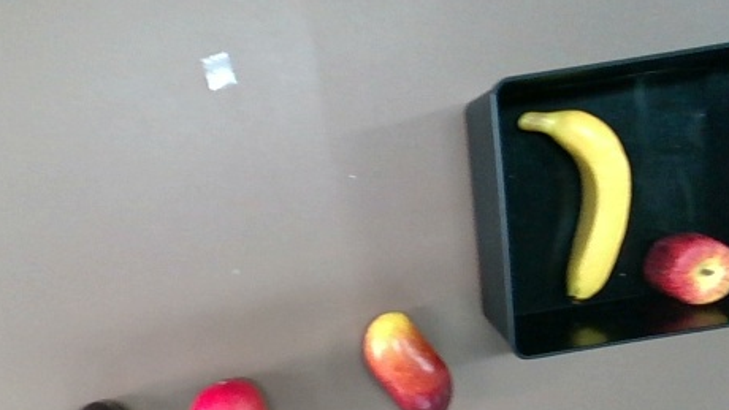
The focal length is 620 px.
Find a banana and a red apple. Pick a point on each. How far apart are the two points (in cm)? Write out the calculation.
Banana: at (580, 133), depth ≈ 56.0 cm
Red apple: at (693, 268), depth ≈ 57.5 cm
Offset across the image ≈ 16.8 cm
Depth offset = 57.5 − 56.0 = 1.5 cm
Total distance = √(offset across the image² + depth offset²) = √(16.8² + 1.5²) = 16.9 cm
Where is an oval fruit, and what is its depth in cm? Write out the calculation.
Location: (401, 358)
Opposite edges: (383, 388), (433, 348)
Size in the image = √((433 − 383)² + (388 − 348)²) = 64 px
Real size ≈ 6.2 cm
Distance = focal length × real size ÷ size in the image = 620 × 6.2 ÷ 64 = 60.1 cm
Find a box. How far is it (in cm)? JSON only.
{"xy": [690, 113], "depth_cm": 59.3}
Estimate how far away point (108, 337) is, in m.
0.635
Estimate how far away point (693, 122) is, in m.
0.595
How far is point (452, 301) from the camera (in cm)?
63.4
